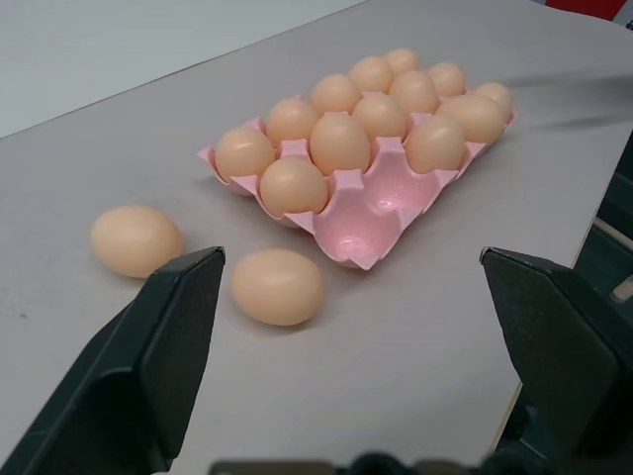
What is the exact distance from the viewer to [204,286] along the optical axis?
0.085 m

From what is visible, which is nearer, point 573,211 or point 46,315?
point 46,315

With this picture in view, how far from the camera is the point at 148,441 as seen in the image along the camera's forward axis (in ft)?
0.212

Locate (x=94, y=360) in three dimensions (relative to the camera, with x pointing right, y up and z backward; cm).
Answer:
(-3.5, -1.9, -6.0)

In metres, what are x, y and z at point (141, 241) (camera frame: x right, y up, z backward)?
(-0.086, -0.001, -0.191)

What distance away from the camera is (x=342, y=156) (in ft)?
0.780

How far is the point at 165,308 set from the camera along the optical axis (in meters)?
0.068

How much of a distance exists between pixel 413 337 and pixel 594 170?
23.7cm

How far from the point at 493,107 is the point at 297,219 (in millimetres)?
168

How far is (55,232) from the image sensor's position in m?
0.224

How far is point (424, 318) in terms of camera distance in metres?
0.208

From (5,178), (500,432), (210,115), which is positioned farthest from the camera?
(210,115)

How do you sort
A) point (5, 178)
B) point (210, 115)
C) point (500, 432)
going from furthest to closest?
point (210, 115)
point (5, 178)
point (500, 432)

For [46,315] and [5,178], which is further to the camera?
[5,178]

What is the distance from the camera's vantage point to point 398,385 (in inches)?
7.14

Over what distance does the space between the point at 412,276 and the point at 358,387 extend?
0.076 m

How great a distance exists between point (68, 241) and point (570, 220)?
32.5 centimetres

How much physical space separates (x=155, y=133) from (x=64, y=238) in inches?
4.39

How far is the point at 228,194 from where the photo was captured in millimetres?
263

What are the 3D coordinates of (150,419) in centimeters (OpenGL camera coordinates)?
(-2.7, -2.9, -6.3)

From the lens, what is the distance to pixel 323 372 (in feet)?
0.600

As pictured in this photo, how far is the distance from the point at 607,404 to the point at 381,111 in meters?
0.228

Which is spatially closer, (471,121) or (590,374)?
(590,374)
